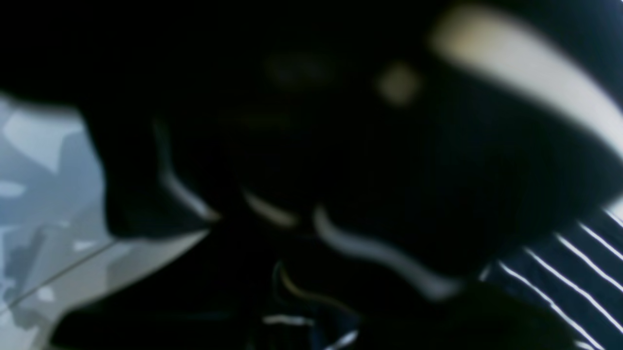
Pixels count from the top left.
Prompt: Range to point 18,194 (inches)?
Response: around 7.8 inches

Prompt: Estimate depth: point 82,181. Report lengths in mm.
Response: around 204 millimetres

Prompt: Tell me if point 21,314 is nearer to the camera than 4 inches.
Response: no

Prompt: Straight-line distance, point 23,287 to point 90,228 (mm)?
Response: around 51 millimetres

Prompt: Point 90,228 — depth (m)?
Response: around 0.191 metres

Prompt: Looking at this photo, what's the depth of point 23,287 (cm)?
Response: around 17.3 centimetres

